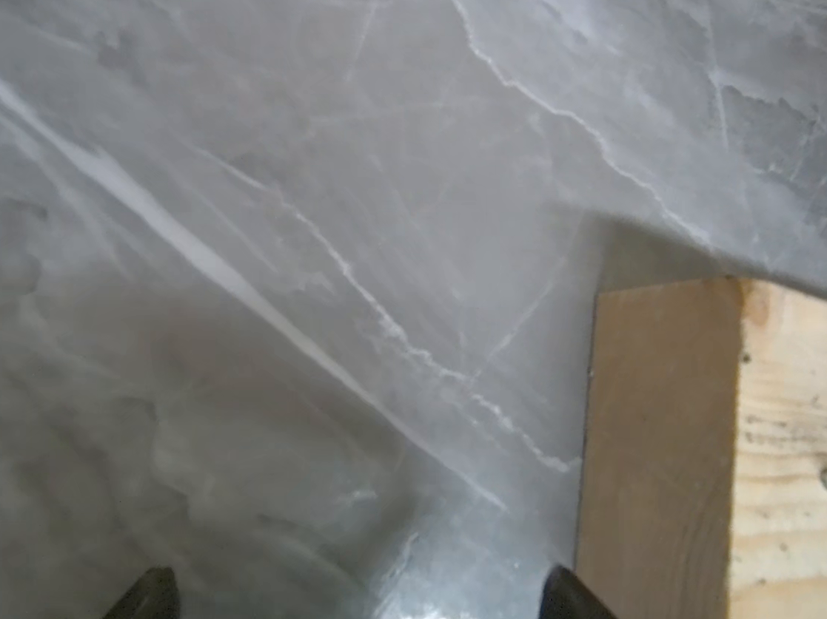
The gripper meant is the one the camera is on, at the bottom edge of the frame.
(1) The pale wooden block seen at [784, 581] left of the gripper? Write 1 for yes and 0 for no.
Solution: 0
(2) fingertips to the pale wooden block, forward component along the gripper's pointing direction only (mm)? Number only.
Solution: 7
